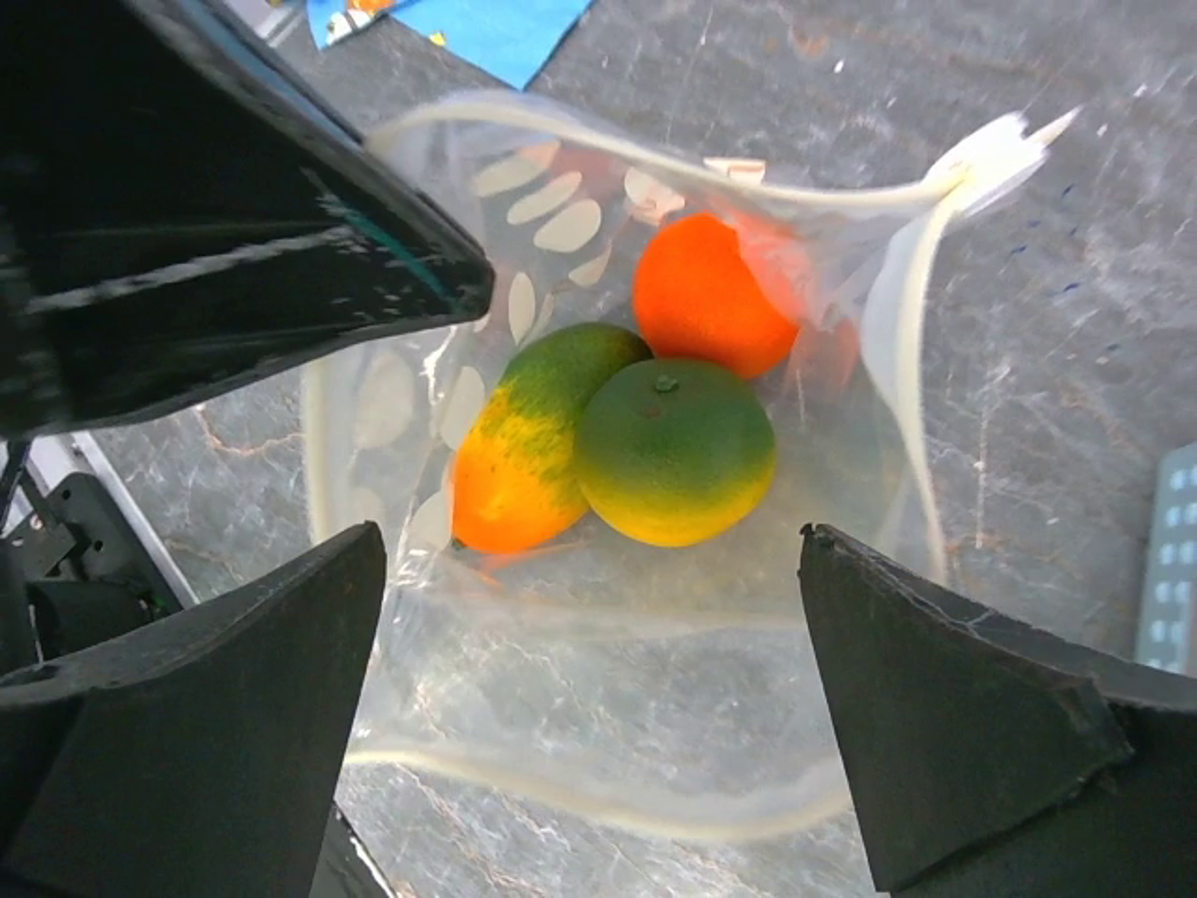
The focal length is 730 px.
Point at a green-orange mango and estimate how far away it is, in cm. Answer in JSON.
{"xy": [524, 459], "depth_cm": 29.8}
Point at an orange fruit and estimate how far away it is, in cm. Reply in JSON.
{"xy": [711, 290], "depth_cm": 27.9}
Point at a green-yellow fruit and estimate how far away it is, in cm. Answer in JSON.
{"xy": [674, 449], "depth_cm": 26.9}
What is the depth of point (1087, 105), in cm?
33.3
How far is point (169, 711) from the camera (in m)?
0.075
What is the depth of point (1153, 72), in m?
0.330
